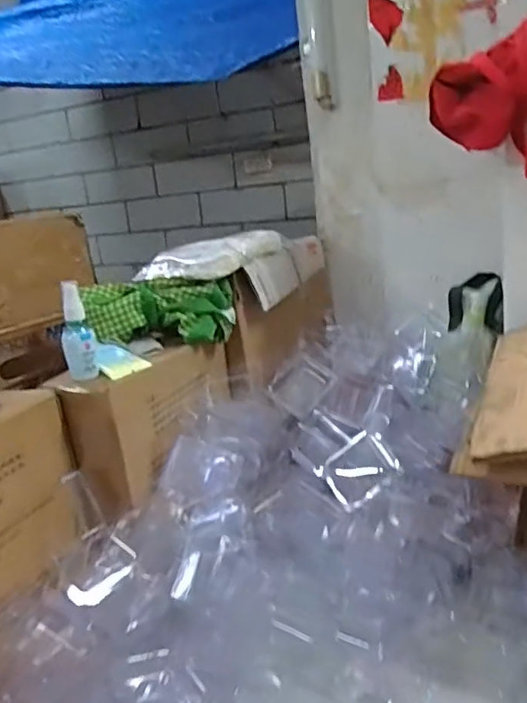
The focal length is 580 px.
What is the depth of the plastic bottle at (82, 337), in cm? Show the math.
Edges: (63, 281), (88, 380)
True size ≈ 12.4 cm
Apparent size = √((88 - 63)² + (380 - 281)²) = 102 px
Depth = focal length · true size / apparent size = 580 · 12.4 / 102 = 70.5 cm
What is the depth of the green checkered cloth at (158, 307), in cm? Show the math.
Edges: (85, 311), (234, 311)
True size ≈ 21.4 cm
Apparent size = 234 - 85 = 149 px
Depth = focal length · true size / apparent size = 580 · 21.4 / 149 = 83.3 cm
